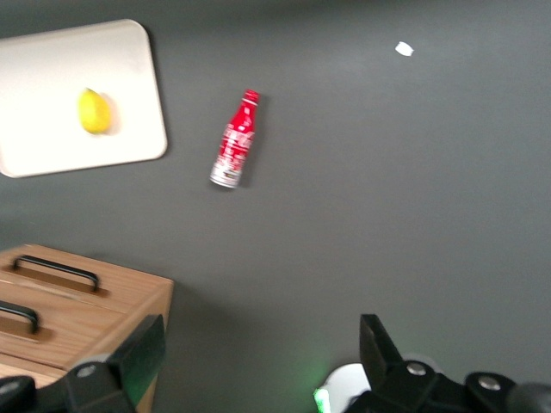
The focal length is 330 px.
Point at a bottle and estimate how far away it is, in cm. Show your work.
Pixel: (232, 154)
Edge pixels: (222, 185), (253, 90)
Apparent size = √((253 − 222)² + (185 − 90)²) = 100 px
Real size ≈ 18.9 cm
Distance = focal length × real size / apparent size = 330 × 18.9 / 100 = 62.4 cm
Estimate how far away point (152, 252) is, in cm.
71.1
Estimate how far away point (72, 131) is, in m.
0.68
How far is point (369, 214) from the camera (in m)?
0.67
